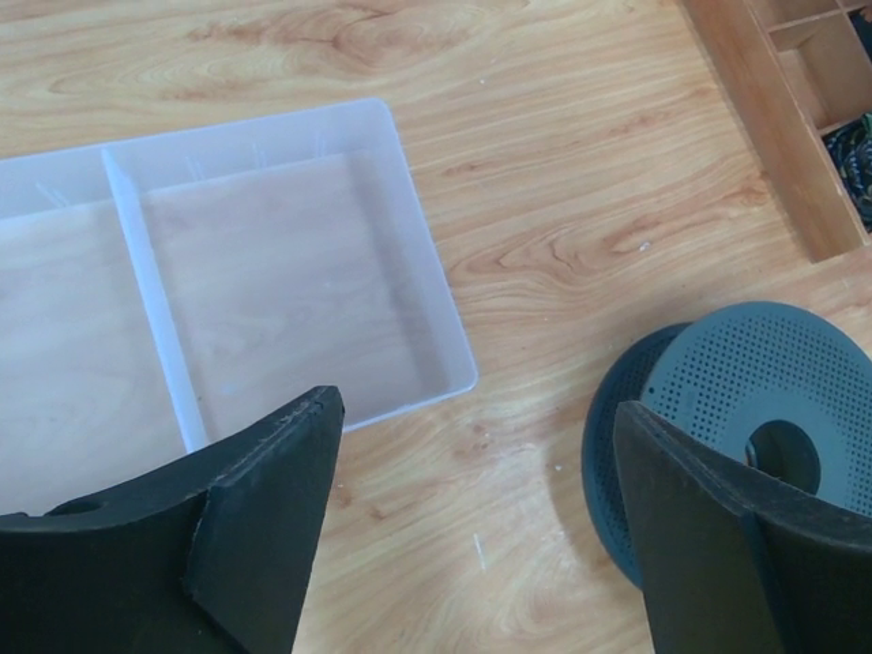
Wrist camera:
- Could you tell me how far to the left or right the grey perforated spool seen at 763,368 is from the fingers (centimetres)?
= 16.8 to the right
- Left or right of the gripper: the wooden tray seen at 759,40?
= right
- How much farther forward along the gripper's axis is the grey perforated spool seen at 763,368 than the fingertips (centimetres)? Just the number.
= 13.0
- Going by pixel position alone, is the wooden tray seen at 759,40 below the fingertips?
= no
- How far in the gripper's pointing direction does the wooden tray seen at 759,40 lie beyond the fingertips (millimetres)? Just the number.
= 364
